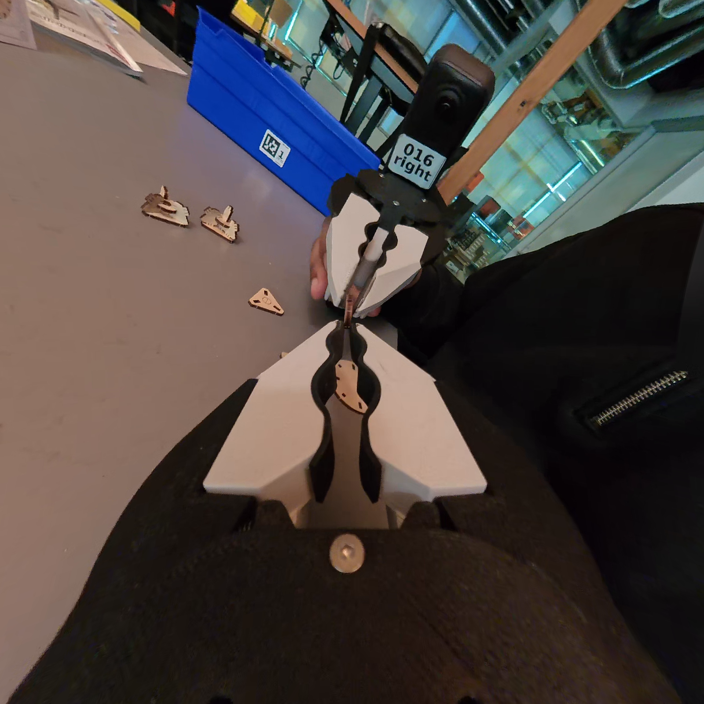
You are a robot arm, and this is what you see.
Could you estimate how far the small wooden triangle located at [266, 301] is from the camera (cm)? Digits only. 24.4
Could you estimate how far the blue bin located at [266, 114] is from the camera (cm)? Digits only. 41.4
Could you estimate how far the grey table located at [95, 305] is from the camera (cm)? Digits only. 15.6
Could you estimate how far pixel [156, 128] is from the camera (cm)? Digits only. 32.2
